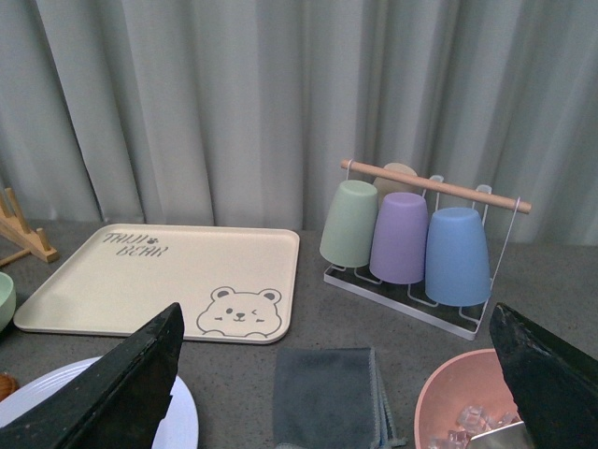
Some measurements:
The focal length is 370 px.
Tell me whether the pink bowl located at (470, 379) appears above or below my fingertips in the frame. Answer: In the frame, the pink bowl located at (470, 379) is below the fingertips.
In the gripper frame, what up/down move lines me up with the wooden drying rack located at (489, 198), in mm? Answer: It's 128 millimetres down in the gripper's frame.
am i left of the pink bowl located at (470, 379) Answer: yes
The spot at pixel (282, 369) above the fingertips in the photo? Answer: No.
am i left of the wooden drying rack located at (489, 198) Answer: yes
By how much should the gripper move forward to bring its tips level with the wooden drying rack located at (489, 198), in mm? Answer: Approximately 342 millimetres.
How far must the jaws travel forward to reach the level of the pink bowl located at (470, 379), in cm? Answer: 15.8 centimetres from the fingertips.
